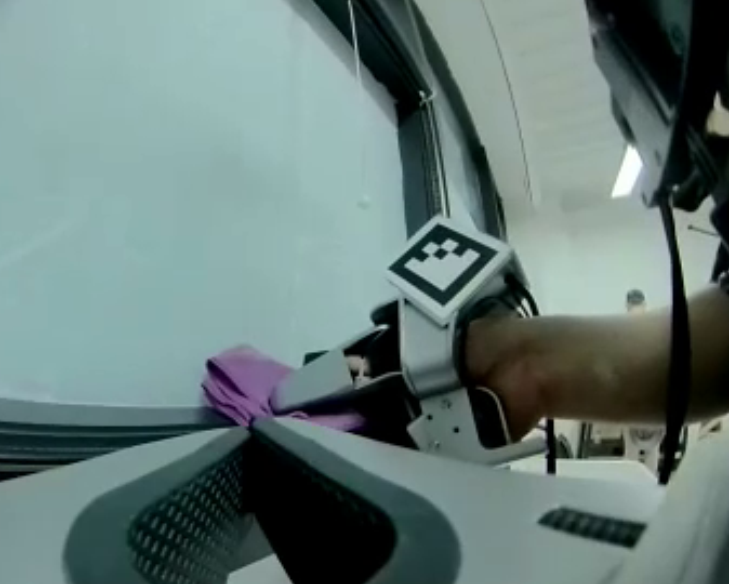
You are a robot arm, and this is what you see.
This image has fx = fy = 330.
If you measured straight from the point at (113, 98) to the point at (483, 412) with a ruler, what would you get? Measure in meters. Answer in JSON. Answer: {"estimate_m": 0.349}
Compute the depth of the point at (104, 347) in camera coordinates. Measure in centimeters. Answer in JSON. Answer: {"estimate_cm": 18.3}
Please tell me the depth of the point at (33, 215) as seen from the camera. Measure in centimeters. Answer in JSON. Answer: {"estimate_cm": 13.6}
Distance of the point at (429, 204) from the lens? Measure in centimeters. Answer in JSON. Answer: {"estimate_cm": 73.2}
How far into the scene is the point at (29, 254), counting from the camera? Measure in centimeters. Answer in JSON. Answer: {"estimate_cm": 13.5}
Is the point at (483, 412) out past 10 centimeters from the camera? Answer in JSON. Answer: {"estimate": true}
